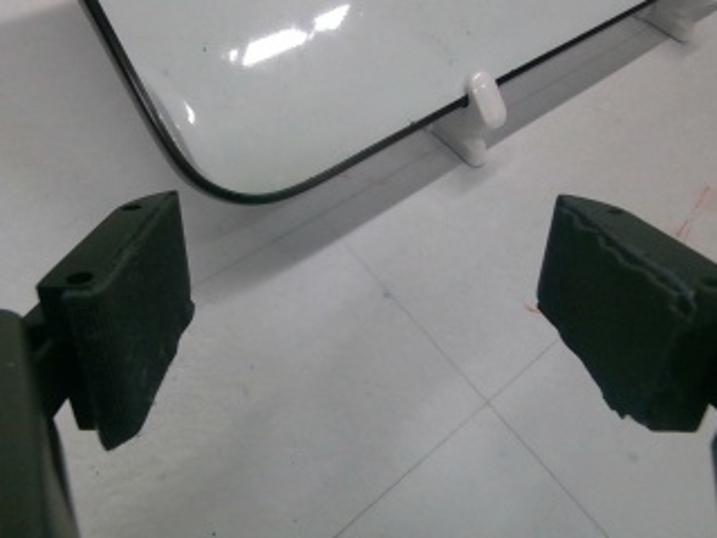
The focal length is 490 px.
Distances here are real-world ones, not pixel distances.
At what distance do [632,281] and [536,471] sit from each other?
0.094 meters

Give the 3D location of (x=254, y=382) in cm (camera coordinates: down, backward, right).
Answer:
(3.7, -15.7, -3.4)

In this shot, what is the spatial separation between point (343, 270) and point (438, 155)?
0.243ft

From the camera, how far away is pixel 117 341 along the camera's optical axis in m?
0.073

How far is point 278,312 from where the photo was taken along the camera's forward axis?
17.0 centimetres

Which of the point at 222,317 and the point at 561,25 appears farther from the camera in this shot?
the point at 561,25

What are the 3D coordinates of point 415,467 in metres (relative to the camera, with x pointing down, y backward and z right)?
(0.061, -0.149, 0.017)

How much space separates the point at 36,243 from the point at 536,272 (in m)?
0.188

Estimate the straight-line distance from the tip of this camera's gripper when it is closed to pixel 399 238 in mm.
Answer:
87

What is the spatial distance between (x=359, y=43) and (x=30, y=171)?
139mm

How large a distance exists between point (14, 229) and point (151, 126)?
8.1 centimetres

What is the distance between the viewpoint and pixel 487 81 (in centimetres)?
19.1

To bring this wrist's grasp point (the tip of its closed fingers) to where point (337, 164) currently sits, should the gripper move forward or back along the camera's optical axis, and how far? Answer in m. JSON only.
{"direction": "forward", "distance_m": 0.060}

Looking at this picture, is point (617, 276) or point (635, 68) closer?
point (617, 276)

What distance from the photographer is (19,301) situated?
0.160m

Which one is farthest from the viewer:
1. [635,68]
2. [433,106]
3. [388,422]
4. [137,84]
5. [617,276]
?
[635,68]

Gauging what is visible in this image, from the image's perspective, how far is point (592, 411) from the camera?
166 millimetres

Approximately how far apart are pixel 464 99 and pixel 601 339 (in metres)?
0.129

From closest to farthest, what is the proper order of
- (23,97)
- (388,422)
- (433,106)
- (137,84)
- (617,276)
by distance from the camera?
(617,276) → (137,84) → (388,422) → (433,106) → (23,97)

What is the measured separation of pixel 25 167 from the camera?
0.618 feet

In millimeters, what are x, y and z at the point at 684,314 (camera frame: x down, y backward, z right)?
(7, -74, 48)

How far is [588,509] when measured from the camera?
0.489 ft

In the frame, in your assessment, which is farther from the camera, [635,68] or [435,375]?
[635,68]

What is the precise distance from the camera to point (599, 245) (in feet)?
0.295

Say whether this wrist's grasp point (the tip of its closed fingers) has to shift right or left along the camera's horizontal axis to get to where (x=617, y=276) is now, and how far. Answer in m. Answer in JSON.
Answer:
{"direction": "right", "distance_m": 0.045}

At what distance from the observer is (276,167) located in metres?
0.157

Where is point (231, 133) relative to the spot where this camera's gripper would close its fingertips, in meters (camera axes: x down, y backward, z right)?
(-0.037, -0.041, -0.039)
